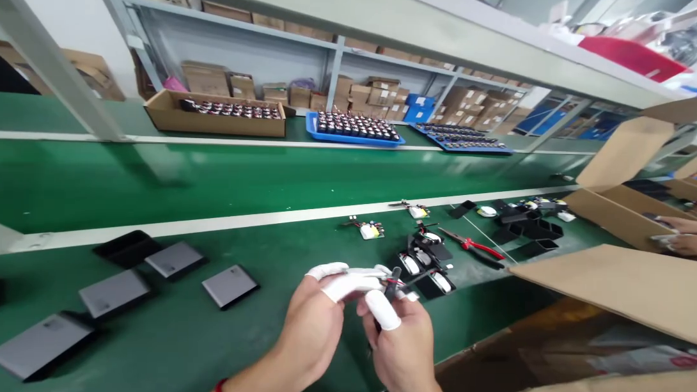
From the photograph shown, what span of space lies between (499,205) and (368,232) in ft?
1.660

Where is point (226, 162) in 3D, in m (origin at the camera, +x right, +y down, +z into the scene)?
(-0.489, -0.175, 0.811)

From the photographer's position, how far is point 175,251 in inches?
12.08

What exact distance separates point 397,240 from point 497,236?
296mm

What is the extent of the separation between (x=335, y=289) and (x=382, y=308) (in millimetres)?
55

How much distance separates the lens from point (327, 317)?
168mm

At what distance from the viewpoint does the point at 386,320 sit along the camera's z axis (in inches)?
7.28

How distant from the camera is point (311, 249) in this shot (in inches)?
15.65

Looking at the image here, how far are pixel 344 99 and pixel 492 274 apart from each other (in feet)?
10.452

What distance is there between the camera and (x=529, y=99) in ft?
14.057

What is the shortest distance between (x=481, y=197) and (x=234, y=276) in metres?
0.737

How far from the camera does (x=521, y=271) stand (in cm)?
34.0

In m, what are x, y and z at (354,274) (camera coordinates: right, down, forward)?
(0.006, 0.108, 0.203)

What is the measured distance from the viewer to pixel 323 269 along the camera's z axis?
246 mm

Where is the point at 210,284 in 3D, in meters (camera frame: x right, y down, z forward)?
(-0.194, 0.166, 0.273)

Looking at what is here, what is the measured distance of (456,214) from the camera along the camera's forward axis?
0.548 meters

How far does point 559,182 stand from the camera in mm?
1063

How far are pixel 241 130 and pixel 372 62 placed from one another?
2940mm
